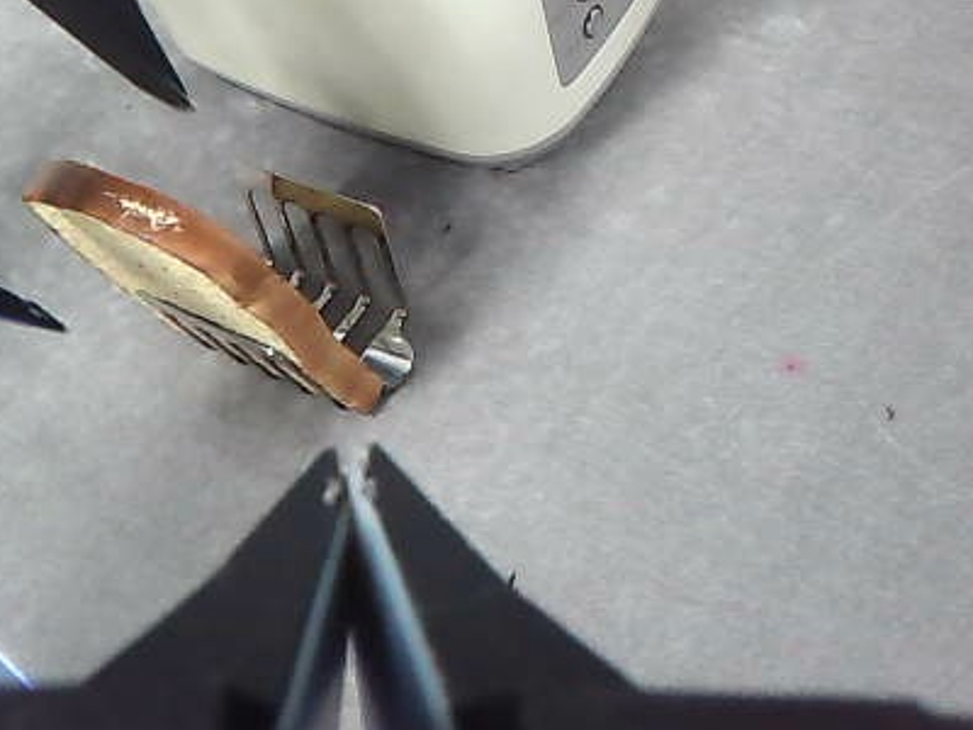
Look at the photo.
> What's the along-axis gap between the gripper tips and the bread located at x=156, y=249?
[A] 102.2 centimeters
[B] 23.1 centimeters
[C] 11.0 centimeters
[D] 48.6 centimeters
B
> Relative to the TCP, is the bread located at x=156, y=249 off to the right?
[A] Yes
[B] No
B
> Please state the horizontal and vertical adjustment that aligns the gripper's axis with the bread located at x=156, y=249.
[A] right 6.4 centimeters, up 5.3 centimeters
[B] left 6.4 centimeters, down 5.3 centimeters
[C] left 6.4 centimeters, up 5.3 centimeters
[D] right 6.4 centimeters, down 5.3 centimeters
B
